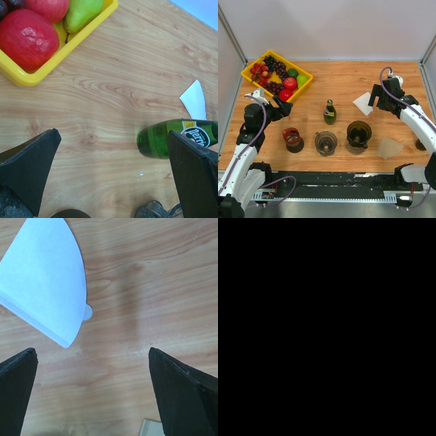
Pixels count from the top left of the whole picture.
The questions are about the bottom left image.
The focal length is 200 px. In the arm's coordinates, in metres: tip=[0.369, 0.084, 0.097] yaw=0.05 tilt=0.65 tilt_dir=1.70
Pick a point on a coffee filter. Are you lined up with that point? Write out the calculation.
Coffee filter: pixel (42, 278)
Where the gripper would land if it went straight down: (93, 328)
Offset right in the image ~ -0.054 m
Offset up in the image ~ 0.056 m
Image right, in the arm's axes = (cos(yaw), sin(yaw)) = (cos(0.05), sin(0.05)) = (0.999, 0.050)
Image up, in the arm's axes = (-sin(yaw), cos(yaw)) = (-0.050, 0.999)
Move = offset right * image right + offset up * image up = -0.054 * (0.999, 0.050) + 0.056 * (-0.050, 0.999) = (-0.057, 0.053) m
New position = tip + move = (0.369, 0.084) + (-0.057, 0.053) = (0.312, 0.137) m
Length of the move = sqrt((-0.057)**2 + 0.053**2) = 0.078 m
Lined up (within 0.02 m)? 0.078 >= 0.02, so no
